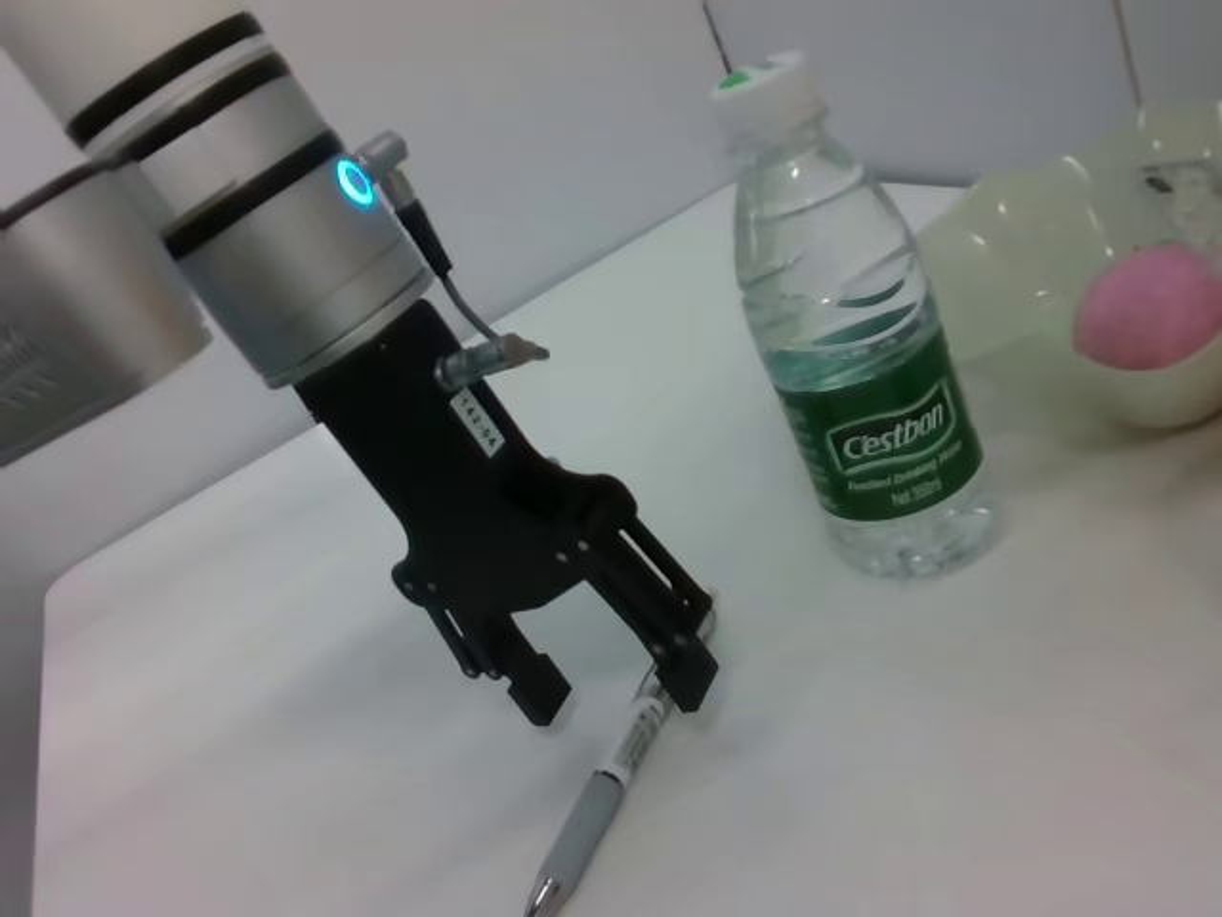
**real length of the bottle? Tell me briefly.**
Roughly 17.6 centimetres.

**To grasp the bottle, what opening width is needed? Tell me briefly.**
Best guess: 5.7 centimetres.

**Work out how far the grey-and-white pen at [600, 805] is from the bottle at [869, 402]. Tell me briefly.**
Close to 15.1 centimetres.

